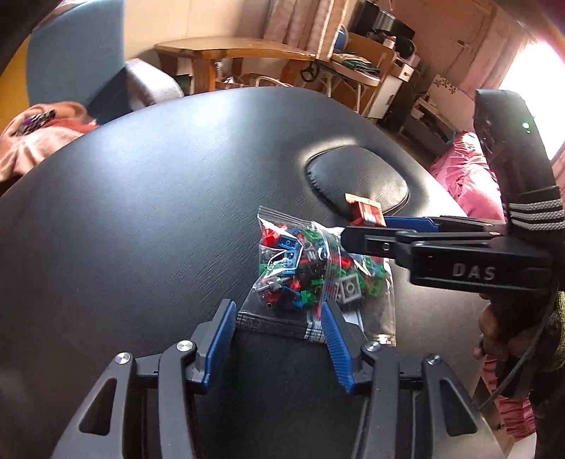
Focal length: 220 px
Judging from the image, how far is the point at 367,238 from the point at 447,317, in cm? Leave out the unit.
13.8

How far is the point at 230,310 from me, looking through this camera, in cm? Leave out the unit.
10.5

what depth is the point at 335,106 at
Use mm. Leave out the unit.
345

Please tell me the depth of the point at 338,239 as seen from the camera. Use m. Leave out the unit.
0.148

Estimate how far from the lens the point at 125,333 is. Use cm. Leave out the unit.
10.1

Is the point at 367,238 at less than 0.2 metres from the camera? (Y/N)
Y

